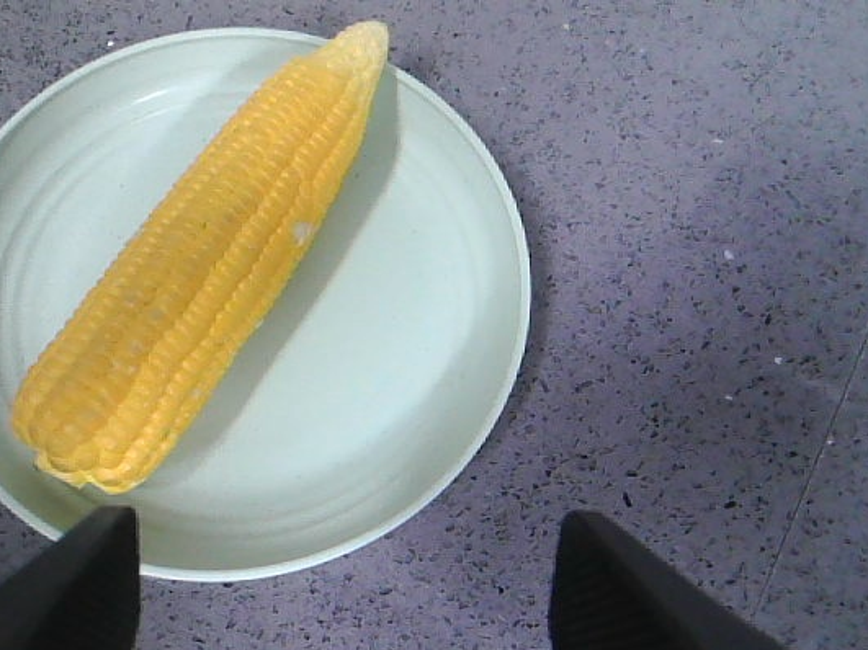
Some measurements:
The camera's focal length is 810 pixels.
### Coming at the golden cob near (108, 400) from the side nearest the gripper: is that from the left or right in the image?
Right

### If the golden cob near (108, 400) is the target, is a leftward correction in the camera view the wrong move?
No

